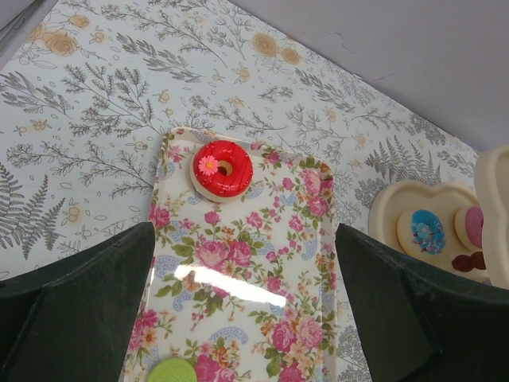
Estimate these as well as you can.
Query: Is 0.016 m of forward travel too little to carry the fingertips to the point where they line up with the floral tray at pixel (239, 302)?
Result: Yep.
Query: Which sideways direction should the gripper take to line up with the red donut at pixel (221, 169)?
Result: left
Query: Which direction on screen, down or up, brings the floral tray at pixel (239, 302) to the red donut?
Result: up
